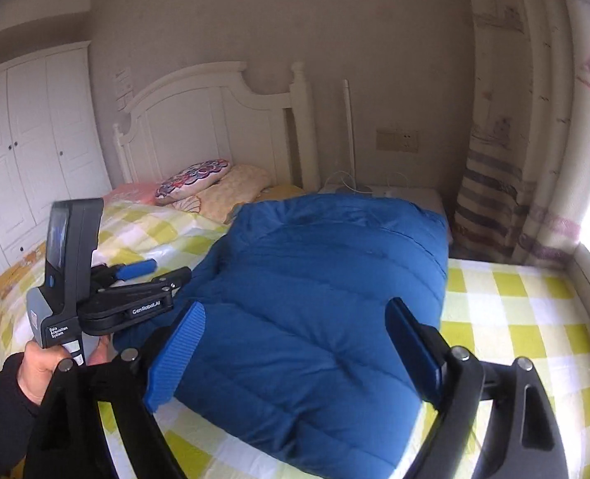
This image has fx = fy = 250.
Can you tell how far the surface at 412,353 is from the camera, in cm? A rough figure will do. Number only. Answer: 8
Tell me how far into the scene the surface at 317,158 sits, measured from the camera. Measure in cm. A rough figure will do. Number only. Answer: 109
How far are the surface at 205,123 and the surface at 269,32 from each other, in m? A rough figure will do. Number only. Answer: 0.57
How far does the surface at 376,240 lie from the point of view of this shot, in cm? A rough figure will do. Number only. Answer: 24
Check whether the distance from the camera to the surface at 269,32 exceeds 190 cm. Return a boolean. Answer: false
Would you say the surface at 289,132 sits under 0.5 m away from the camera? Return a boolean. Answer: false
